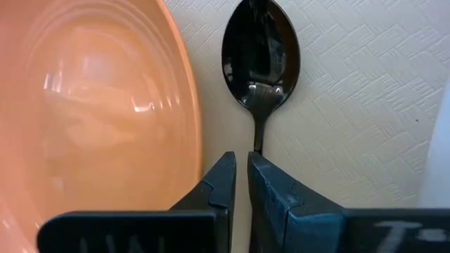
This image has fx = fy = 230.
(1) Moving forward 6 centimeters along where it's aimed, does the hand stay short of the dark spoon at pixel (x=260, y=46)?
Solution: no
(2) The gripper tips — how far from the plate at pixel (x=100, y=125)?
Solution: approx. 11.4 centimeters
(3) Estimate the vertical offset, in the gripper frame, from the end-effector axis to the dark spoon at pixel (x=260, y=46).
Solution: 5.3 centimeters up
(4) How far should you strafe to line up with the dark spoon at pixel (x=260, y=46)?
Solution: 0.8 centimeters right
